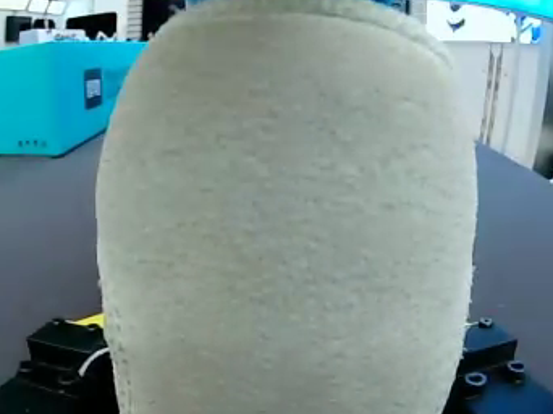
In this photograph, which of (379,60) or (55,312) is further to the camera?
(55,312)

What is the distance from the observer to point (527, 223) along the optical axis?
0.254 m

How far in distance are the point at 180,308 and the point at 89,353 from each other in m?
0.040

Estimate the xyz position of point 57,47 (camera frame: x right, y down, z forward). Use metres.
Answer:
(-0.256, -0.178, 0.305)

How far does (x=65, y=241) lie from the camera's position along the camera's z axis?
199 millimetres

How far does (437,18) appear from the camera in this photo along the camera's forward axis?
3471 mm

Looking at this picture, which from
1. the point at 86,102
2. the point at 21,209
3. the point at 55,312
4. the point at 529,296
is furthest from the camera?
the point at 86,102

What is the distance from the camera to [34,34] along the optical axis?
462.5 cm

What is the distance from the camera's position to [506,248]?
218 mm

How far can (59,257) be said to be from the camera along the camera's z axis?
18.1 cm

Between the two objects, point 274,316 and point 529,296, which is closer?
point 274,316

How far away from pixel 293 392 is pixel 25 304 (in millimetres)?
166

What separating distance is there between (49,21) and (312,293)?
24.890 ft

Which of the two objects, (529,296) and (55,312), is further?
(529,296)

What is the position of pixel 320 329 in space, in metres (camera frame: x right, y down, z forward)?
(0.006, 0.017, 0.045)

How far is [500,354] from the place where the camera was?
6.8 centimetres

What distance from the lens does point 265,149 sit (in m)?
0.045

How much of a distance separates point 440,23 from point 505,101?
4.482ft

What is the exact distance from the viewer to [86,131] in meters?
0.409

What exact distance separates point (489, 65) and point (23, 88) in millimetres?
4037

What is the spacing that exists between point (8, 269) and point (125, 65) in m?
0.462

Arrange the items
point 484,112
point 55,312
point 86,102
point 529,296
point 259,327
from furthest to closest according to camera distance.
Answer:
point 484,112 → point 86,102 → point 529,296 → point 55,312 → point 259,327

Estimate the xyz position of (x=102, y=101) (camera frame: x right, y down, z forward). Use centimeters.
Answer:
(-26.1, -15.3, 44.6)
